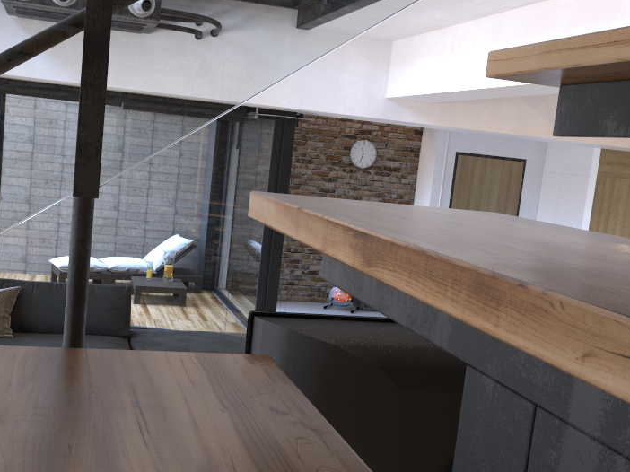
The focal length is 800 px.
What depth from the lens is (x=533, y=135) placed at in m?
6.95

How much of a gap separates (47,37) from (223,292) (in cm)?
621

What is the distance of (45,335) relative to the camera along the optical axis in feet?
16.7

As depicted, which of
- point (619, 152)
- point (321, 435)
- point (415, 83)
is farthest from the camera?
point (619, 152)

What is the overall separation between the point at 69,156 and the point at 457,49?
4.82m

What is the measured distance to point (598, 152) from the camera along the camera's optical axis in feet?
28.6

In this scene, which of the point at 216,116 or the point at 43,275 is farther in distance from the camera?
the point at 43,275

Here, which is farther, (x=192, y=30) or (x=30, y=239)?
(x=30, y=239)

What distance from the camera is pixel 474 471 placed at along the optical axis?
21.5 inches

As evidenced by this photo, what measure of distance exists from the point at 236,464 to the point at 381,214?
0.25m

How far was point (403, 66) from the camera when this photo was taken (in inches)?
245

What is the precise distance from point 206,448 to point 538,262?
0.30m

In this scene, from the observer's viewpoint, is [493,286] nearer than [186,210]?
Yes

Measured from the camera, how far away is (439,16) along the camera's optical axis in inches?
205

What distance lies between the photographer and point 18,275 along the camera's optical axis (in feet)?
22.8

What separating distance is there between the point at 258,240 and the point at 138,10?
20.0ft

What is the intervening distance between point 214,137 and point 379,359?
6.07 meters

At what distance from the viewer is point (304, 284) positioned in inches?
406

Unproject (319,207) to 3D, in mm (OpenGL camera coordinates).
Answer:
(3, 25, -715)

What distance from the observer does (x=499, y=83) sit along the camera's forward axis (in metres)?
4.84

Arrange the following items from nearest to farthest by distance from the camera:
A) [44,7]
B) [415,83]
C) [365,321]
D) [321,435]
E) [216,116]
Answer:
[321,435] → [44,7] → [216,116] → [365,321] → [415,83]

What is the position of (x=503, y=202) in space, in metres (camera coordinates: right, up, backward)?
(2.43, 0.43, -10.48)

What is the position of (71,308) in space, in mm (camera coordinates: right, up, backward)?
(-288, -85, -925)
